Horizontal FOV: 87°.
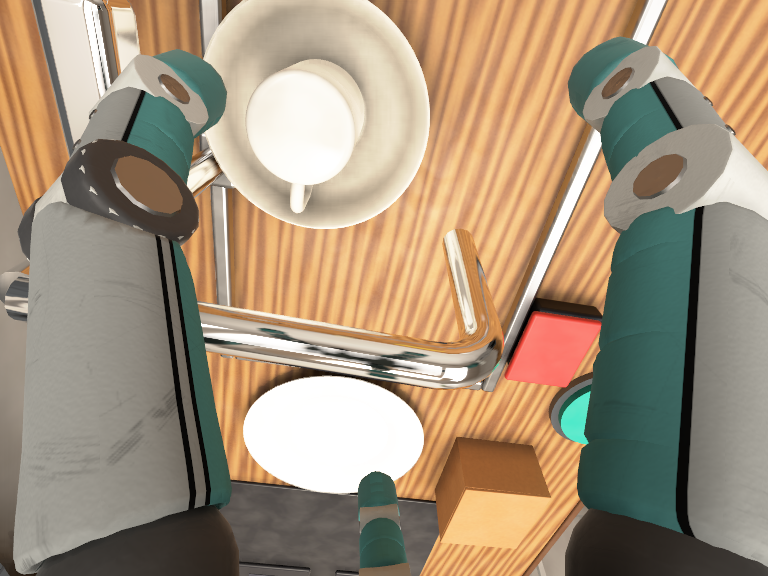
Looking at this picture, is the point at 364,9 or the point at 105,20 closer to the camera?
the point at 105,20

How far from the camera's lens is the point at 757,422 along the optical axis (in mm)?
38

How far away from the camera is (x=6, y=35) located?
1.093ft

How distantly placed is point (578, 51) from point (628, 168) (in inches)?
13.77

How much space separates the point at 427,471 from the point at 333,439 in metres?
0.17

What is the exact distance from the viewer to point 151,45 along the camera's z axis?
1.103 feet

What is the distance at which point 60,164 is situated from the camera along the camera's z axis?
390mm

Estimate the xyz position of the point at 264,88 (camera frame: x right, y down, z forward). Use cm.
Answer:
(-7.8, -13.0, 26.1)

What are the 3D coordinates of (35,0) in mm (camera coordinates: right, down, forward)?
(-133, -110, 153)

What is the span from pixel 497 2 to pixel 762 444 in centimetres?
37.5

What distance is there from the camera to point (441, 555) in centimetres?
79.4

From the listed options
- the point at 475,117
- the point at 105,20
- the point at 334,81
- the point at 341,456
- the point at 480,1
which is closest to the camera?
the point at 105,20

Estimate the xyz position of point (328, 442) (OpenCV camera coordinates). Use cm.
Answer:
(-8.3, 23.2, 60.3)

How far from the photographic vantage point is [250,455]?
629 mm

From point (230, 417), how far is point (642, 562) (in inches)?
24.45

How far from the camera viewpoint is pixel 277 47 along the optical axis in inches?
12.71

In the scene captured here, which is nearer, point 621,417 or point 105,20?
point 621,417

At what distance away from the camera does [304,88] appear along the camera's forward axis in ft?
0.86

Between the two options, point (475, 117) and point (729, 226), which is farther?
point (475, 117)

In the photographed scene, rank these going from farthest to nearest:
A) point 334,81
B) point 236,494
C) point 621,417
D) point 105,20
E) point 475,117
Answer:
point 236,494 > point 475,117 > point 334,81 > point 105,20 > point 621,417

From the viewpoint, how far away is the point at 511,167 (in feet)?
1.27

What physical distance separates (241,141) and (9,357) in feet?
4.19

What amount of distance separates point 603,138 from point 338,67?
30.4cm
